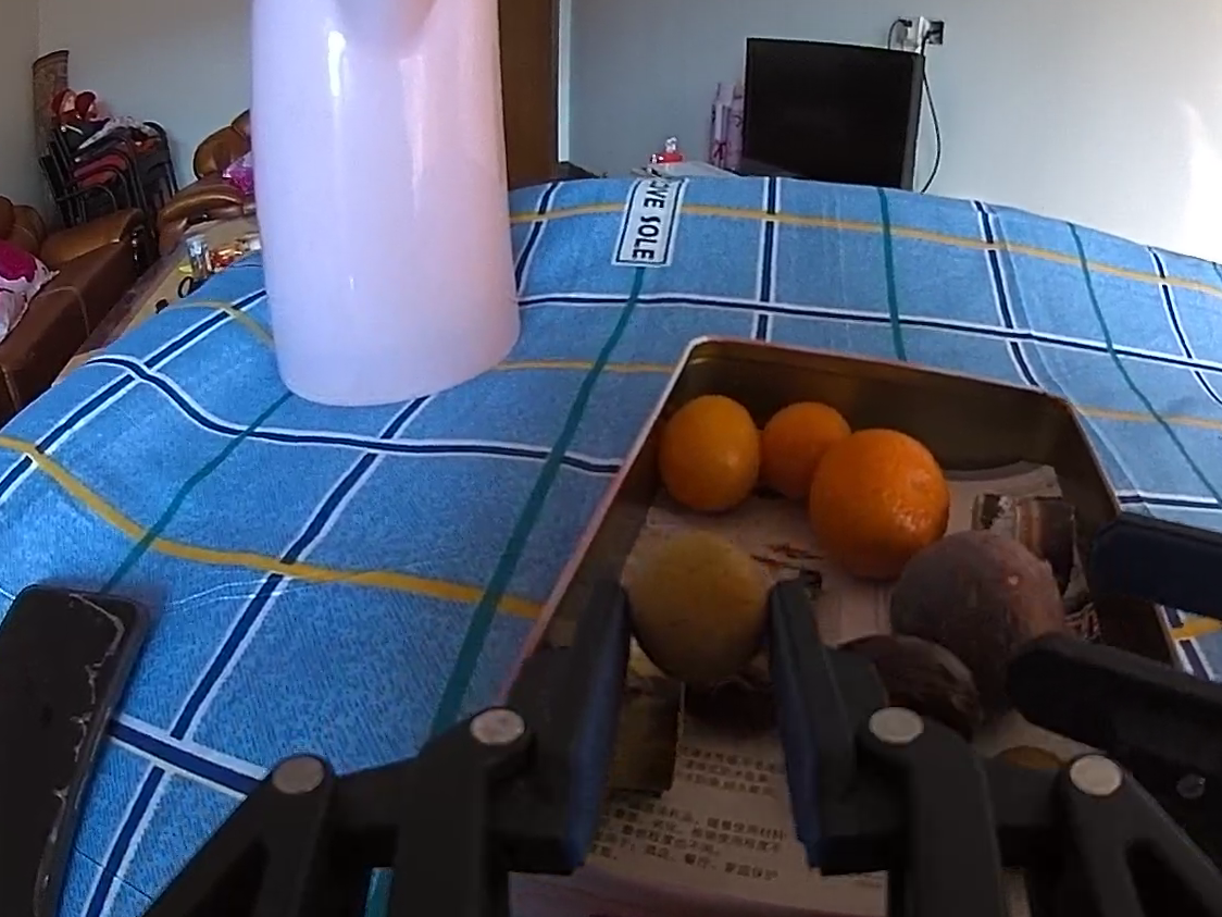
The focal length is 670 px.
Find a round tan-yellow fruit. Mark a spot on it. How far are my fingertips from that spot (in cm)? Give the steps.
Where the fingertips would meet: pixel (695, 606), depth ≈ 13.1 cm
Round tan-yellow fruit: pixel (700, 594), depth ≈ 11.0 cm
Forward = object depth − fingertip depth = 11.0 − 13.1 = -2.1 cm
Right of the fingertips ≈ 0.1 cm
Down from the fingertips ≈ -0.8 cm
Distance = √(forward² + right² + down²) = √((-2.1)² + 0.1² + (-0.8)²) = 2.2 cm
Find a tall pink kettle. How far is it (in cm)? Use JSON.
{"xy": [374, 35], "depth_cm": 20.9}
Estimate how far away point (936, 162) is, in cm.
161.5
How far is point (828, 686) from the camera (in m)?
0.086
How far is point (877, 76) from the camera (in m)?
1.495
